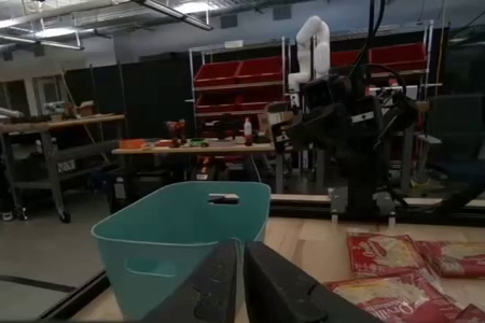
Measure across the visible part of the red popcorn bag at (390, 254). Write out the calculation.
True span ≈ 10.2 cm
Endpoints: (349, 254), (418, 254)
Span in pixels = 418 - 349 = 69 px
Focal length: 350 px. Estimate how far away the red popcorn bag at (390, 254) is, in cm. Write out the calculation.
Depth = focal length × true span / span in pixels = 350 × 10.2 / 69 = 51.7 cm
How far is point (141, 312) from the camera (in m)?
0.41
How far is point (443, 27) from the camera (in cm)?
370.1
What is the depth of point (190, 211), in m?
0.62
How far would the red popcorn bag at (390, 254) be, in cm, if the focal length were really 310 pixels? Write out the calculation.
Depth = focal length × true span / span in pixels = 310 × 10.2 / 69 = 45.8 cm
